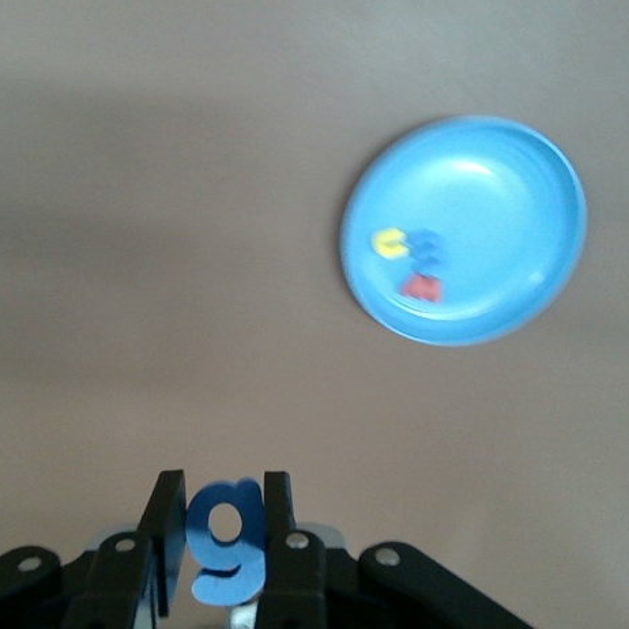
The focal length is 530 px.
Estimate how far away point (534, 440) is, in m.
0.55
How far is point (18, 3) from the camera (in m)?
0.39
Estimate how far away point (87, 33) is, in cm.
40.1
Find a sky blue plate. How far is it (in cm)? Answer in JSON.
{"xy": [463, 233], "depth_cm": 45.3}
